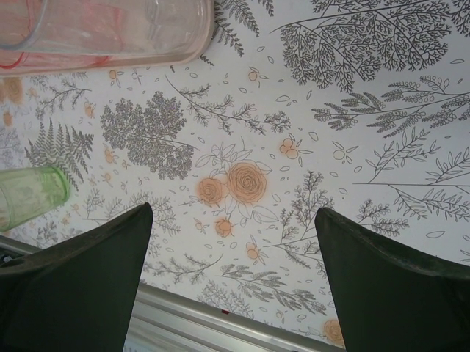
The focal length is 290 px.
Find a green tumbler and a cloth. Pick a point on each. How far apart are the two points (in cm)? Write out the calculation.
Green tumbler: at (29, 196), depth: about 34.4 cm
Cloth: at (233, 213), depth: about 27.9 cm
Offset across the image: about 24.6 cm
Depth offset = 34.4 - 27.9 = 6.5 cm
Straight-line distance = sqrt(offset across the image^2 + depth offset^2) = sqrt(24.6^2 + 6.5^2) = 25.4 cm
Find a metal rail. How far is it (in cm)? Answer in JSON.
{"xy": [220, 315], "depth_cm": 32.1}
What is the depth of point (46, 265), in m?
0.071
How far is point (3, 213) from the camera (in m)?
0.320
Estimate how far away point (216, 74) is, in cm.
25.3
